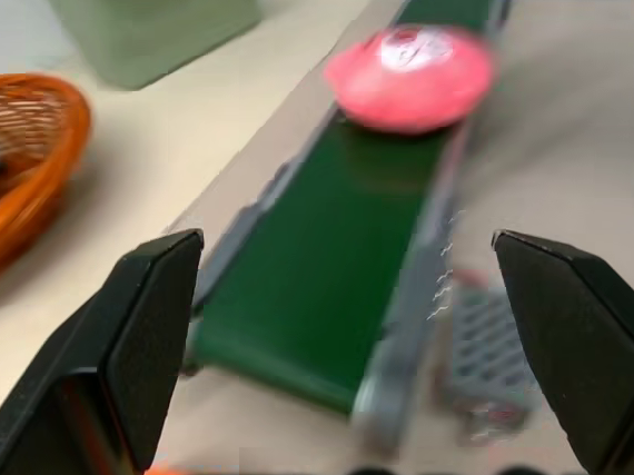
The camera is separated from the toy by 25.7 centimetres.
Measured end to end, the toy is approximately 10.1 centimetres.
